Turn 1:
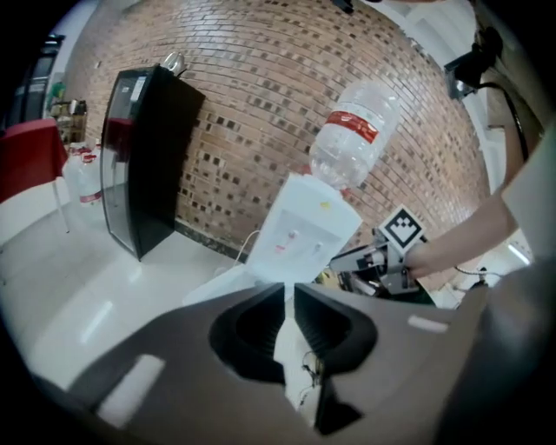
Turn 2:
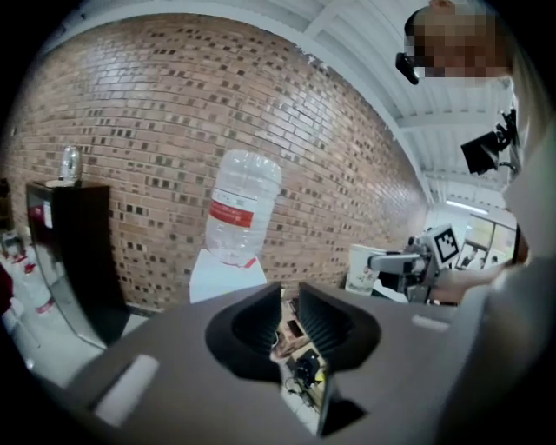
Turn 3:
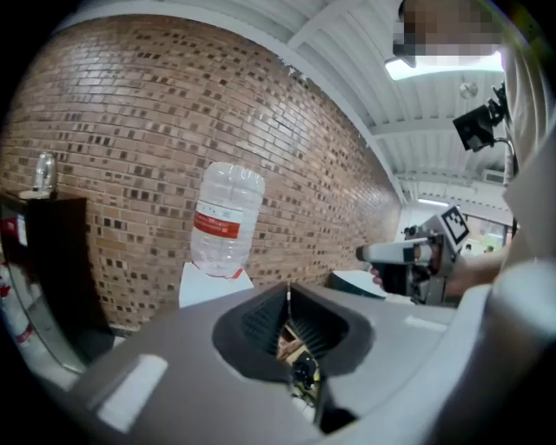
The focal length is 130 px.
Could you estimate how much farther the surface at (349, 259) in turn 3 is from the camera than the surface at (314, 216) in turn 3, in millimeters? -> 624
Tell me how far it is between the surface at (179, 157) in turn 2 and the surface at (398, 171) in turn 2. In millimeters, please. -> 2371
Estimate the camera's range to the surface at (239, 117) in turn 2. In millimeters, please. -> 617
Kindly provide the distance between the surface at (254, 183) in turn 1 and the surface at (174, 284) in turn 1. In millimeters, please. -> 818
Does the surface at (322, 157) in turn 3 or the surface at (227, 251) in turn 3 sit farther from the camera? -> surface at (322, 157) in turn 3
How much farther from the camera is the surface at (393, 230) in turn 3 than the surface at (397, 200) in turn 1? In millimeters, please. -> 2604
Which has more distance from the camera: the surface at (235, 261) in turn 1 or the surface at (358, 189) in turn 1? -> surface at (235, 261) in turn 1
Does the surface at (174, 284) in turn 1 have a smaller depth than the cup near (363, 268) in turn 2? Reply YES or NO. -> NO
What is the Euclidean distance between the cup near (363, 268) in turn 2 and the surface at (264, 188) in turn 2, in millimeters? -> 358
